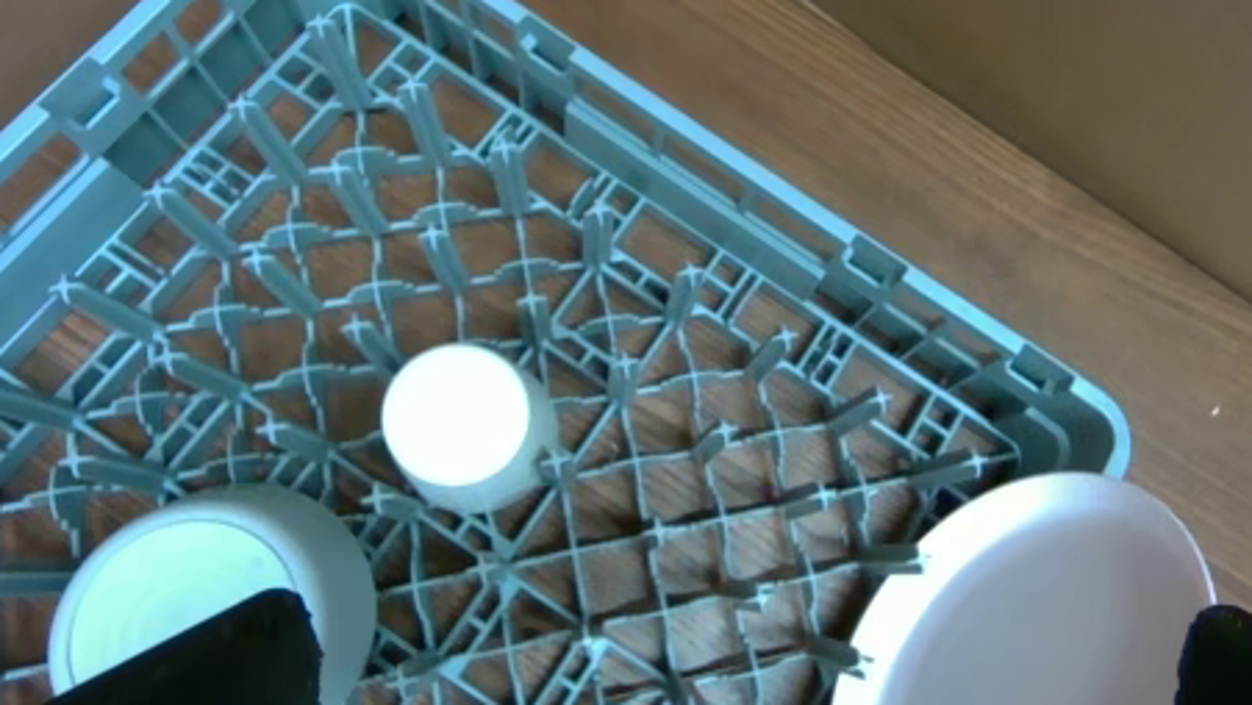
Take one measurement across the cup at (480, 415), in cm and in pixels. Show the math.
Real size ≈ 6.1 cm
Opposite edges: (412, 484), (524, 372)
Size in the image = sqrt((524 - 412)^2 + (484 - 372)^2) = 158 px
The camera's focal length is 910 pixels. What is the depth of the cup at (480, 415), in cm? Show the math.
Distance from the camera = focal length * real size / size in the image = 910 * 6.1 / 158 = 35.1 cm
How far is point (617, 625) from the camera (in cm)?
45.0
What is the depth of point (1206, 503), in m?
0.539
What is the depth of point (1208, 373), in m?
0.563
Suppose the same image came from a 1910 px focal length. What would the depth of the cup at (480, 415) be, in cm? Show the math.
Distance from the camera = focal length * real size / size in the image = 1910 * 6.1 / 158 = 73.7 cm
